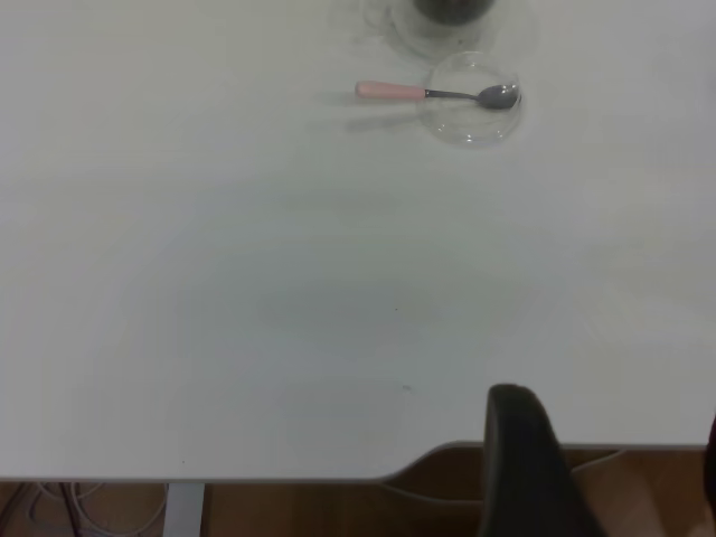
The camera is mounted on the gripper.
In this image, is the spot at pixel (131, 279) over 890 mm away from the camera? No
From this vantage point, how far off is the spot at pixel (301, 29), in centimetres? 60.3 cm
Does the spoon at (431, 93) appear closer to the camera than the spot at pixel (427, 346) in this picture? No
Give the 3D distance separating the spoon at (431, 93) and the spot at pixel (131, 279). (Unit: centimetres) 28.5 cm
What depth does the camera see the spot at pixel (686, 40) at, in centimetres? 61.7 cm
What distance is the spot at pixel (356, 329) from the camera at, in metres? 0.492 m
